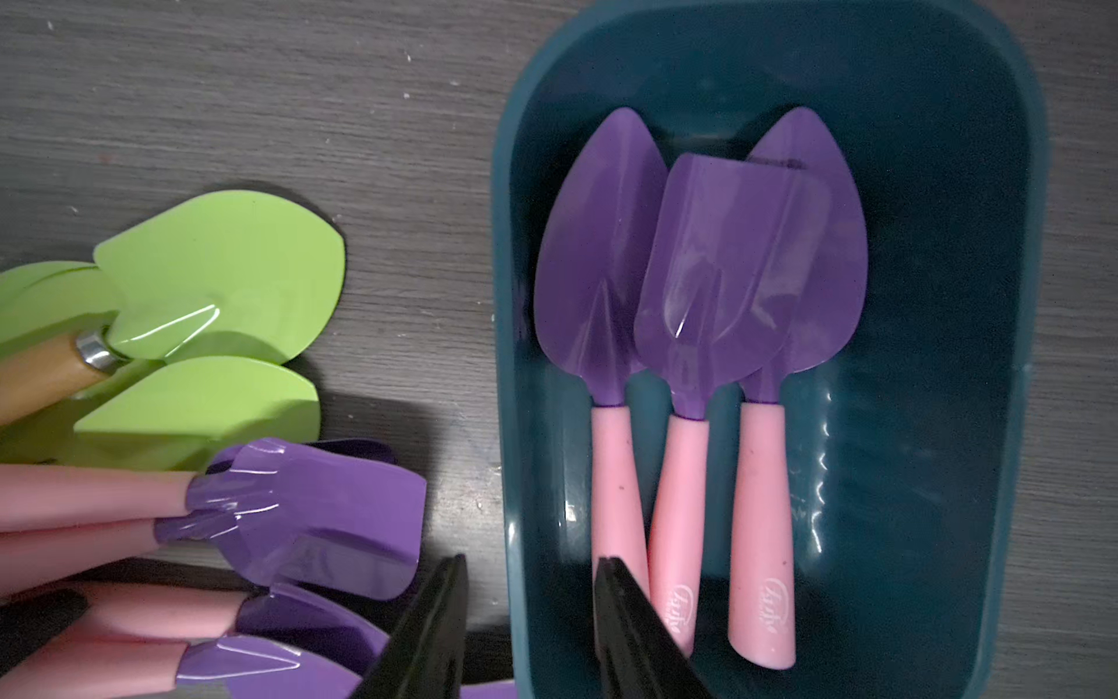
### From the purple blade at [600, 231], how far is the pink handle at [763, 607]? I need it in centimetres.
15.0 cm

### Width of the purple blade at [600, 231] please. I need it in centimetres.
4.1 cm

